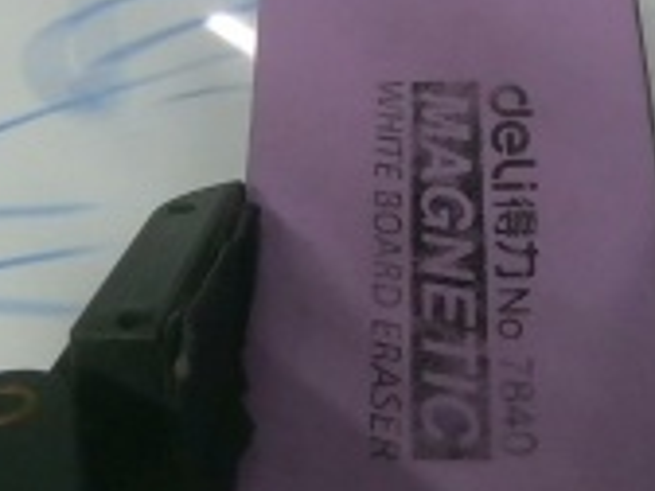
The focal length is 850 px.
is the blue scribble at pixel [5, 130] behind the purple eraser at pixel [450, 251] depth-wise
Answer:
yes
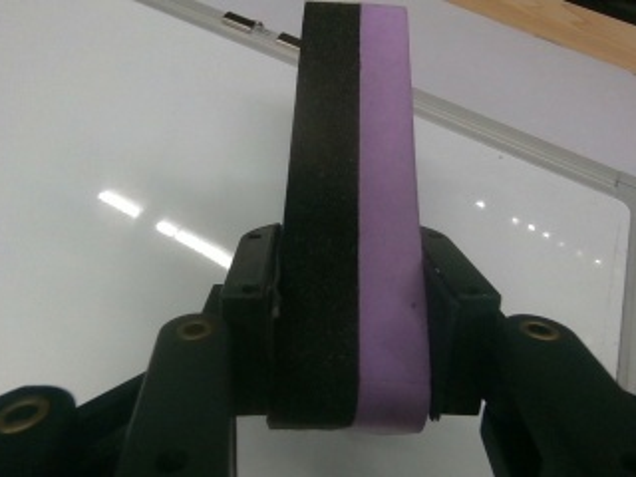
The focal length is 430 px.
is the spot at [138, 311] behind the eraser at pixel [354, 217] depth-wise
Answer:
yes
